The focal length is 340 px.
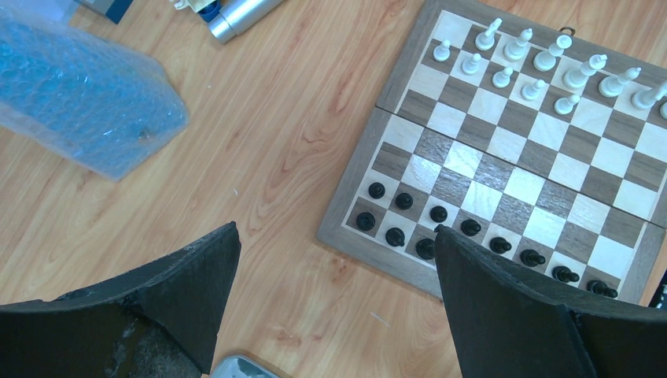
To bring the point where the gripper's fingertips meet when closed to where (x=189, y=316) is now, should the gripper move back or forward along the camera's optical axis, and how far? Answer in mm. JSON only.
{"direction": "back", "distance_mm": 51}

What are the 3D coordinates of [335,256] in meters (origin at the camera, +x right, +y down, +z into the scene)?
(-0.004, 0.066, 0.350)

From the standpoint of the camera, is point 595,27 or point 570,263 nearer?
point 570,263

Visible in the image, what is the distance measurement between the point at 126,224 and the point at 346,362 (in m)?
0.279

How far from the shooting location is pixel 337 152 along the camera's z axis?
14.28 inches

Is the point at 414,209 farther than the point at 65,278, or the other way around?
the point at 65,278

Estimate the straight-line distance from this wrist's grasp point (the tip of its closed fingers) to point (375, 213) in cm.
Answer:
18.1

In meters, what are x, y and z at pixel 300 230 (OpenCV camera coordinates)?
(-0.040, 0.040, 0.356)

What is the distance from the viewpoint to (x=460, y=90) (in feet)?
1.094

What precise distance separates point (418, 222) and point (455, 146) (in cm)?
8.1

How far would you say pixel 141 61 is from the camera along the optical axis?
0.344m

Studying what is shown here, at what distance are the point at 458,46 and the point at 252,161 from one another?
0.800 feet

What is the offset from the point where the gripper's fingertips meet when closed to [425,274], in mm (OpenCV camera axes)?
(81, 59, 167)

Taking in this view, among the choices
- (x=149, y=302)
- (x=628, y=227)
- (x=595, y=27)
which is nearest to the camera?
(x=149, y=302)

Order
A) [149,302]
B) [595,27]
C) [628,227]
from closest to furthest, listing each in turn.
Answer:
[149,302]
[628,227]
[595,27]

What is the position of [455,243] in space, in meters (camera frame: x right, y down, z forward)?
(0.042, 0.019, 0.124)

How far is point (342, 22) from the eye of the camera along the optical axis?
38.0 centimetres

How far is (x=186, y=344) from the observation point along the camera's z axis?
97 mm

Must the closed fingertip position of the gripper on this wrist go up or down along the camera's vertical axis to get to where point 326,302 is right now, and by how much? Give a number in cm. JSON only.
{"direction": "down", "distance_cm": 9.5}

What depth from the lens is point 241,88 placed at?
0.380m

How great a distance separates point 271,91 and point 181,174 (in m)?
0.135

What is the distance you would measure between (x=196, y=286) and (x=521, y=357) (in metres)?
0.090

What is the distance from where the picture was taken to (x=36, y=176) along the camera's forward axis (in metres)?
0.388

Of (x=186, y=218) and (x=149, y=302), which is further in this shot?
(x=186, y=218)

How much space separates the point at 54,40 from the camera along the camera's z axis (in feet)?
0.822

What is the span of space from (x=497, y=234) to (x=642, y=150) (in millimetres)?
156

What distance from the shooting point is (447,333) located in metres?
0.332
